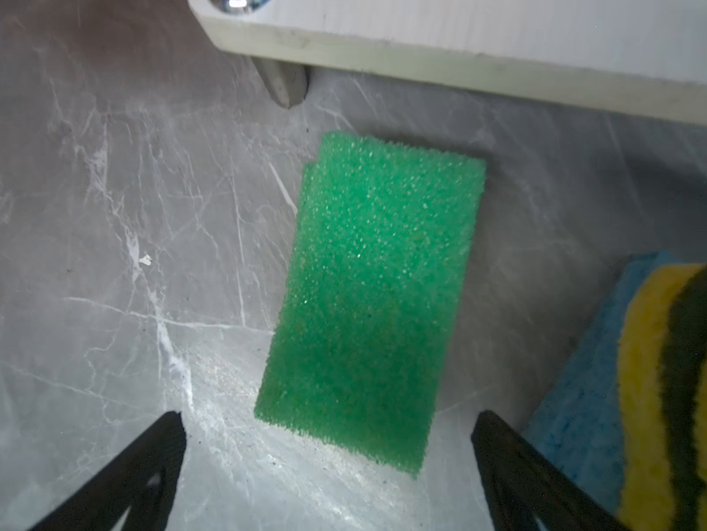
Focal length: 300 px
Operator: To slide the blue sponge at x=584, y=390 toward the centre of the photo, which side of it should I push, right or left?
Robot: Right.
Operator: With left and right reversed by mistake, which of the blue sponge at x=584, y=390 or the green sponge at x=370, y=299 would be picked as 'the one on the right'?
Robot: The green sponge.
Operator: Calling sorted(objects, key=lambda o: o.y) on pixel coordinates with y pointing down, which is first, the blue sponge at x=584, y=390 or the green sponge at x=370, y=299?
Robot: The green sponge.
